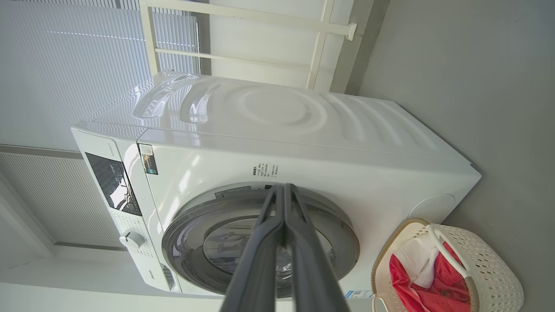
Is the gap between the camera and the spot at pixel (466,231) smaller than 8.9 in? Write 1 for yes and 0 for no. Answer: 0
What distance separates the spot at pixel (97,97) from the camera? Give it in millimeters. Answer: 1342 mm.
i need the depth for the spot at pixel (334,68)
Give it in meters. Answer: 1.279 m.
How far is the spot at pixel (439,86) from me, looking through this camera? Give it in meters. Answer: 0.626 m.
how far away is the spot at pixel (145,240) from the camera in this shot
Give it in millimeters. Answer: 571 mm.
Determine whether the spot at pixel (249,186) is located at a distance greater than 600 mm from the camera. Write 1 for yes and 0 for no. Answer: 0
